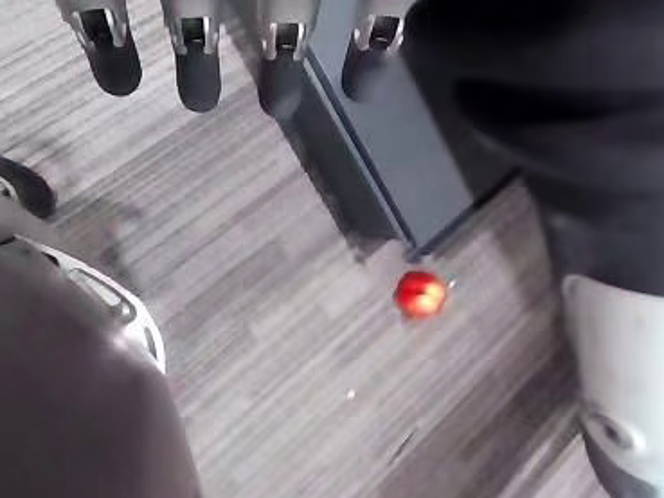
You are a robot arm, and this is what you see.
> In this picture, how far from the camera is the point at (89, 108)? Tell me briefly.
About 582 mm from the camera.
> Depth to the point at (179, 175), please. Tell me briefly.
About 643 mm from the camera.
> Tell me the distance from the viewpoint to the point at (447, 35). Tell me briefly.
Close to 74 mm.
> Can you tell how far the point at (40, 462) is from the camera? Tell me briefly.
Approximately 124 mm.
> Does the gap between the lens and the point at (283, 128) exceed 500 mm?
yes
> The point at (139, 187) further away than the point at (574, 225)?
yes
